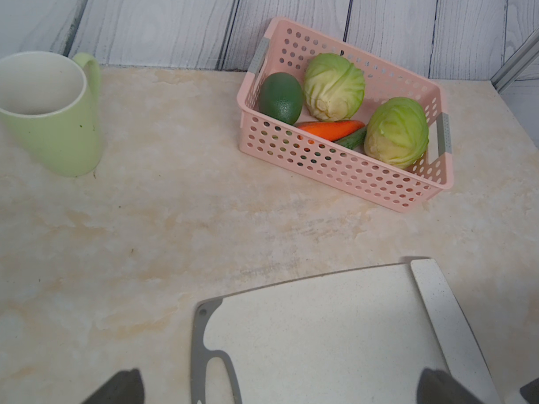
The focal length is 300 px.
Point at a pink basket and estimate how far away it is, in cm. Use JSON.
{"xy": [275, 142], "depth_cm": 37.9}
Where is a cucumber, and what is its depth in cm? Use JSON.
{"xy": [357, 138], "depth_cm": 45.6}
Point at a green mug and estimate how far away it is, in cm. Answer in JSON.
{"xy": [39, 88], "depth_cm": 29.9}
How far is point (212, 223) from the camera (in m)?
0.35
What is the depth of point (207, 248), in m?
0.34
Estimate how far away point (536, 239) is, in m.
0.48
